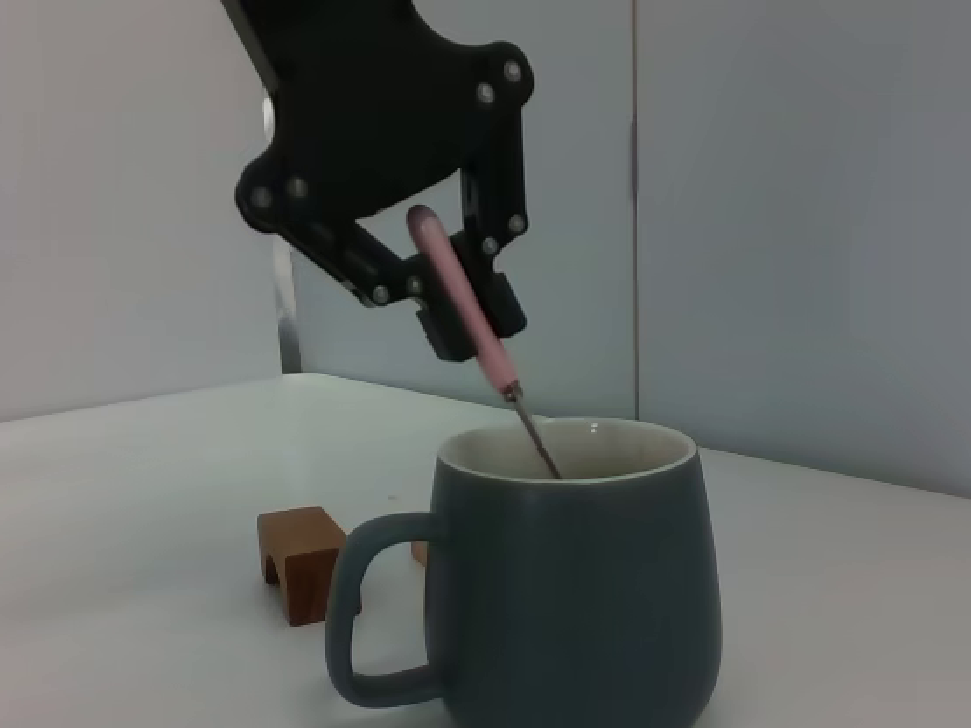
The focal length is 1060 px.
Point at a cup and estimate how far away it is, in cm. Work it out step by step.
Position in the image: (576, 622)
Endpoints: (331, 593), (718, 593)
Span in pixels = 718 - 331 = 387 px
True span ~ 11.4 cm
Distance from the camera = focal length * true span / span in pixels = 1060 * 11.4 / 387 = 31.2 cm
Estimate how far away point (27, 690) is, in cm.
37.2
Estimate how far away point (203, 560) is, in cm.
49.6
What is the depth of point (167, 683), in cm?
37.3
